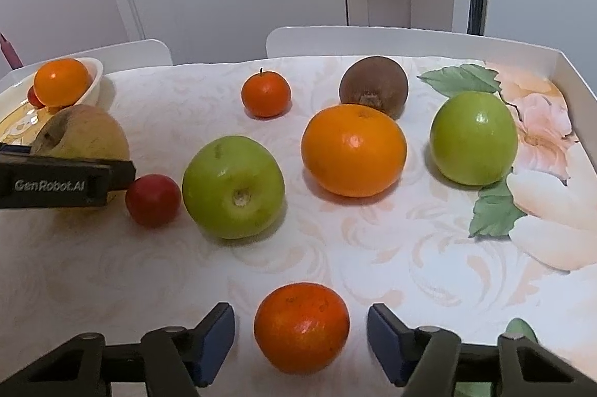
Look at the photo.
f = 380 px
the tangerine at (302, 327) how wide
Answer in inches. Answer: about 1.4 in
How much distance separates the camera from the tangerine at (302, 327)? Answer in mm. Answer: about 129 mm
